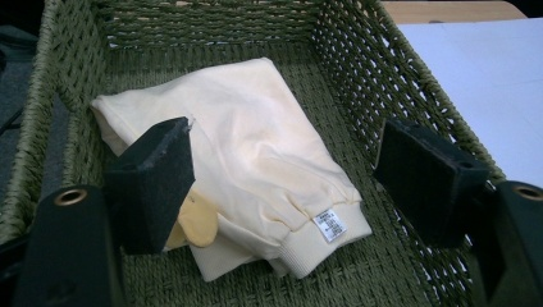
Input: Quick one: the surface at (473, 49) nearer the lens than the green basket @ (410, 90)? Return a boolean.
Output: False
Input: Quick one: the surface at (393, 168) nearer the lens than the folded cream garment @ (256, 159)? Return a boolean.
Output: True
Input: Quick one: the surface at (493, 234) nearer the lens than the surface at (354, 33)? Return a boolean.
Output: True
Input: Quick one: the surface at (516, 160) nearer the lens than the surface at (74, 134)? Return a boolean.
Output: False
Input: Please tell me the depth of the surface at (67, 149) as seen from the camera. In meters, please.
Output: 0.176
Input: What is the direct line distance between the folded cream garment @ (256, 159) and the green basket @ (410, 90) (meters)?
Output: 0.135
Input: distance from the surface at (493, 234) to the surface at (67, 149) (meters)?
Output: 0.215
